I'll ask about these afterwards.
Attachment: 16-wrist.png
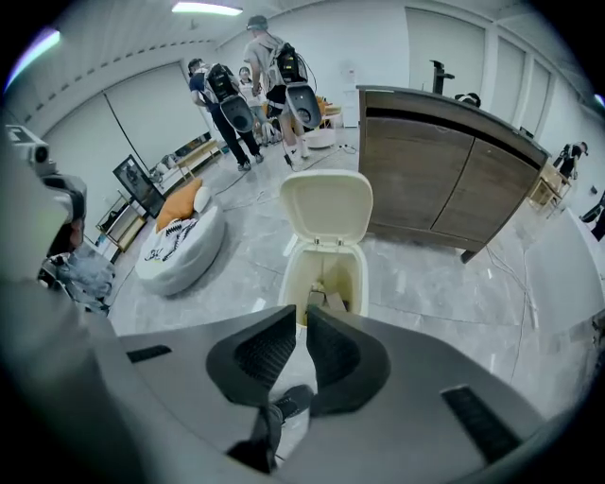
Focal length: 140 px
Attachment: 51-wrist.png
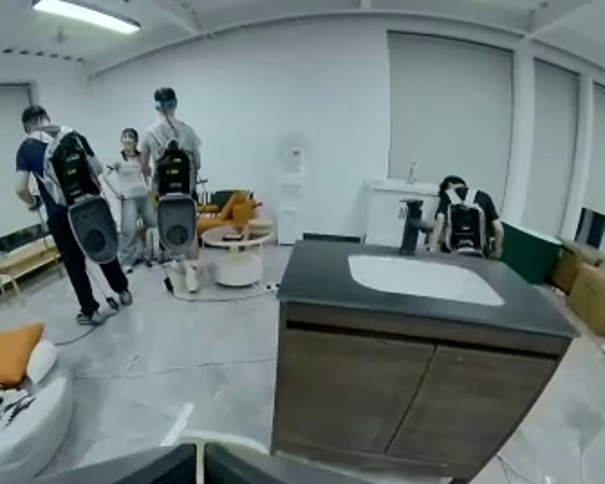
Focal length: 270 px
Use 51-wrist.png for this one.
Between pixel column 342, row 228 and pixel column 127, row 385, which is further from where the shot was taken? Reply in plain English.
Pixel column 342, row 228 is farther.
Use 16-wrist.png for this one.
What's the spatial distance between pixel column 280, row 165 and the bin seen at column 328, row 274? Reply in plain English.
approx 1636 millimetres
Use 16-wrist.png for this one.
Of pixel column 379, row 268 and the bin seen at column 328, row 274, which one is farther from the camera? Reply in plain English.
I'd go with pixel column 379, row 268.
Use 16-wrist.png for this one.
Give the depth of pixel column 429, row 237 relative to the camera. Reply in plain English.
Estimated at 590 millimetres.
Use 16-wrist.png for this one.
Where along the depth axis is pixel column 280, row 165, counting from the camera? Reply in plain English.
About 1730 millimetres from the camera.
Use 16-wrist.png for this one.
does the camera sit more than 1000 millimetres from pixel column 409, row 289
No.
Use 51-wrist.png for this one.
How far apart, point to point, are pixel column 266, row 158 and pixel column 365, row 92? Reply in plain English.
Roughly 1366 millimetres.
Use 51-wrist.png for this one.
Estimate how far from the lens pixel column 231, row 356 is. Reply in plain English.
It's about 1457 millimetres away.
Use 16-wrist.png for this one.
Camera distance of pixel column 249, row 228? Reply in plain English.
The camera is 1112 millimetres from pixel column 249, row 228.
